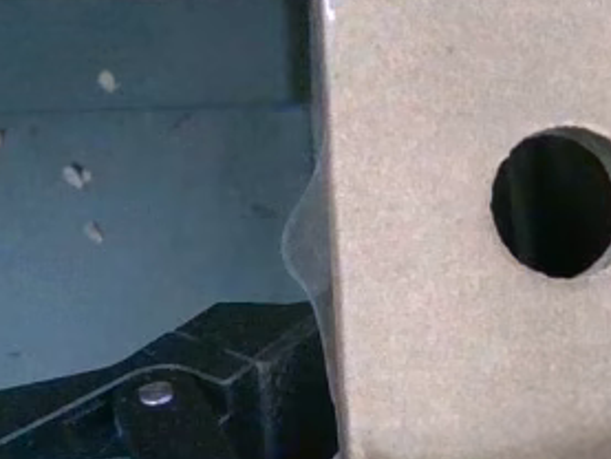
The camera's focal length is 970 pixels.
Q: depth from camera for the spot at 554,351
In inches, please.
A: 5
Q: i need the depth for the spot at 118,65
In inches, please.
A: 14
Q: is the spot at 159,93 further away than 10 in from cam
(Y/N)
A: Y
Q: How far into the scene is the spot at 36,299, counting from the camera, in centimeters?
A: 40
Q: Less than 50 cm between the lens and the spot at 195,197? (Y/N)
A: Y
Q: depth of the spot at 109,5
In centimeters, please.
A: 36
